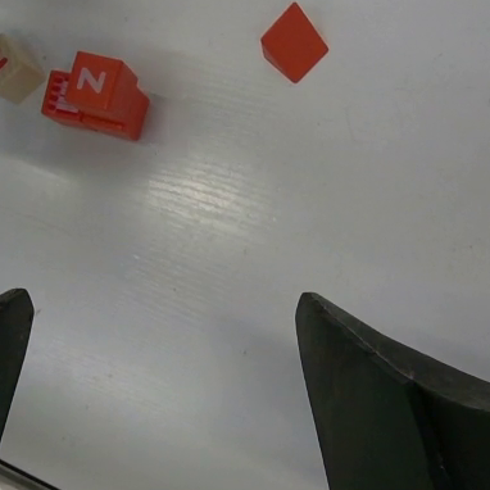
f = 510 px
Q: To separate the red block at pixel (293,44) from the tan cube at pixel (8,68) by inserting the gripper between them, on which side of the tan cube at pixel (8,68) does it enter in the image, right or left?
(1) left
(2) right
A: (2)
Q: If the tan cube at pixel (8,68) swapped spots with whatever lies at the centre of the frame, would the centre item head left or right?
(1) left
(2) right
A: (1)
